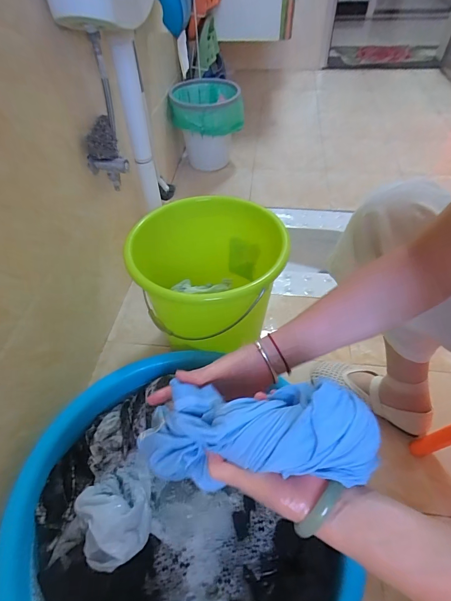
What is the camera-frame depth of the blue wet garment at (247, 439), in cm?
32.6
